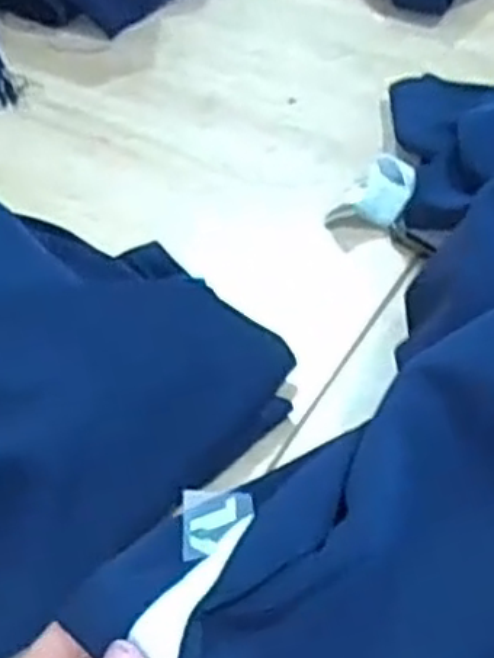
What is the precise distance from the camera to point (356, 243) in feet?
2.088

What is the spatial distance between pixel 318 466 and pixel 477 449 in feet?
0.208

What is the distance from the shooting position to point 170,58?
2.624ft

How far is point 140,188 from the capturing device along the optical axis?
68.5 centimetres

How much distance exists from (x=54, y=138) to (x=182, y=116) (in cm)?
9.7

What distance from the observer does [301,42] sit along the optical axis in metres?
0.810

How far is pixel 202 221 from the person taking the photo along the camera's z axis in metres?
0.659

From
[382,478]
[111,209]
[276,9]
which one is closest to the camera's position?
[382,478]

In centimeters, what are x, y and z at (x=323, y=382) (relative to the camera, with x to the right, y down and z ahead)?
(4.7, 3.3, 56.2)

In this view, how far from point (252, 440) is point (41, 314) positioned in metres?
0.134

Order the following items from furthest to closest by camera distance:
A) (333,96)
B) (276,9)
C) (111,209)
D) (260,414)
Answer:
(276,9)
(333,96)
(111,209)
(260,414)

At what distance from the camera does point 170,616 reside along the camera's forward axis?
1.027ft

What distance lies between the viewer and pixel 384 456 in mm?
362

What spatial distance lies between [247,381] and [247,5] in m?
0.436

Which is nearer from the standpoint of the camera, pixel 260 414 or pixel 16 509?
pixel 16 509

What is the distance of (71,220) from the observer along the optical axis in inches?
26.11

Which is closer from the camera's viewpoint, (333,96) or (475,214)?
(475,214)

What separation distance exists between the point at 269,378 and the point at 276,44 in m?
0.379

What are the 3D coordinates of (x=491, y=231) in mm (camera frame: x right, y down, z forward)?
(122, -48, 461)

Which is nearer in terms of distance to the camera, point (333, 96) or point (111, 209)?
point (111, 209)

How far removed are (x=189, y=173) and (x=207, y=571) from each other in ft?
1.378

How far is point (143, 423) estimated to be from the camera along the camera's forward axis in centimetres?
49.6

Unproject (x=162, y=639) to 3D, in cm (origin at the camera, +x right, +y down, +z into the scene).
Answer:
(-2.9, 10.6, 30.9)
